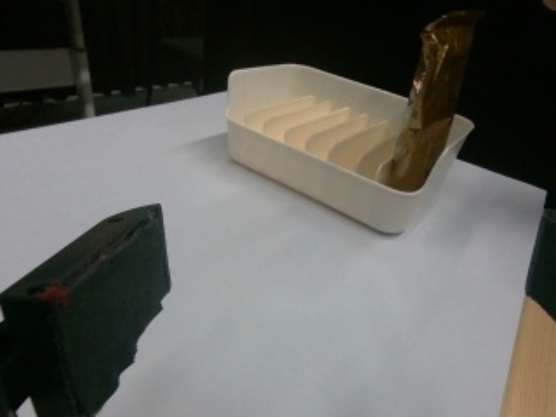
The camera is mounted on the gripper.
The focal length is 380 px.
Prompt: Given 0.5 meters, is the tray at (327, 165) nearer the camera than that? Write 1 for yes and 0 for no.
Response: 1

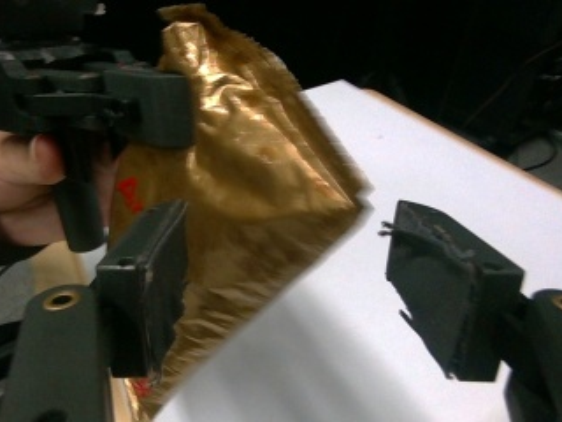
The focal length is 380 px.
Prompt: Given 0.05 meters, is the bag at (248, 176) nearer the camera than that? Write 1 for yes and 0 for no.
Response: 0

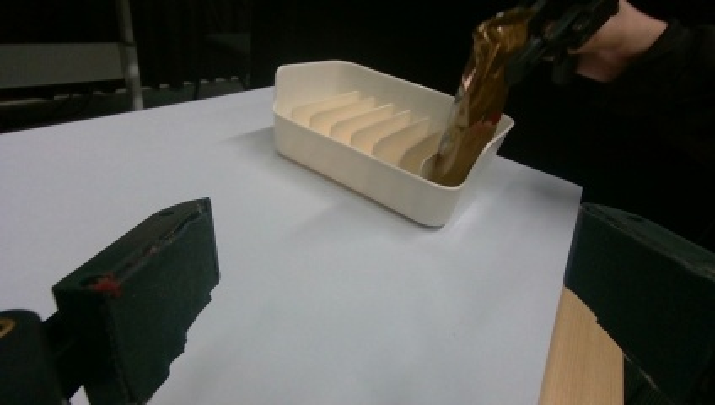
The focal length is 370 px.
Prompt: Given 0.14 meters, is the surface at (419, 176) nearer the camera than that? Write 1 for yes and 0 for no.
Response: 0

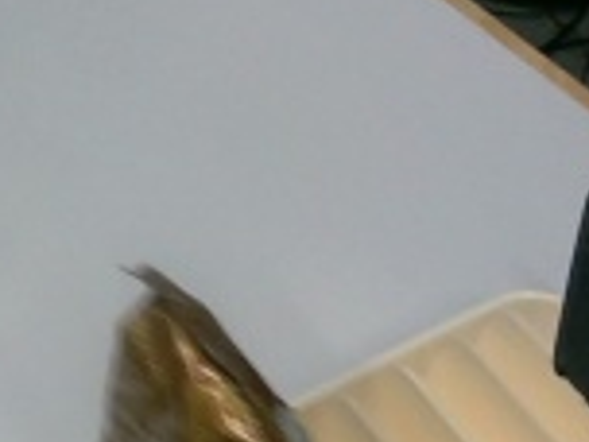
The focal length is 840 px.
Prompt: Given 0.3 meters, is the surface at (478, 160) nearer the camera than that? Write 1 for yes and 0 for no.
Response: 0

